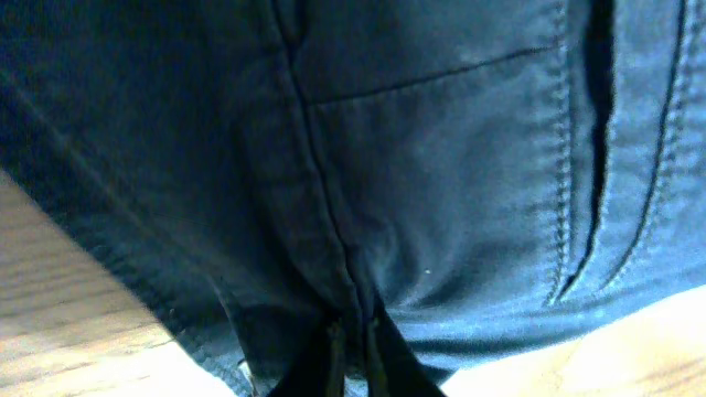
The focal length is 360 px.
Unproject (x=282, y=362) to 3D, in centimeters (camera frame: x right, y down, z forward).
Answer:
(-2.1, 4.7, 10.2)

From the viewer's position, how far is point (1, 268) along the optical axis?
0.076m

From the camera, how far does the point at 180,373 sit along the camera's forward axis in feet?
0.323

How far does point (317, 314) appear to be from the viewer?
10.0 cm

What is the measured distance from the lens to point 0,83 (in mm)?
69

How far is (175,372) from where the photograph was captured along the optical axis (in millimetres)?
98

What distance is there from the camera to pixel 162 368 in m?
0.096

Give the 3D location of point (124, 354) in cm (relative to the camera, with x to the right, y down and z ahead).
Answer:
(-6.0, 4.0, 9.2)

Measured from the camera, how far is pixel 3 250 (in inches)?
2.96

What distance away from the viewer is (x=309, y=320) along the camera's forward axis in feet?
0.329

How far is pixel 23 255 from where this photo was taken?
0.077 m

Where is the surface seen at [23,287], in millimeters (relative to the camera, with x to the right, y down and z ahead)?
(-74, 20, 79)
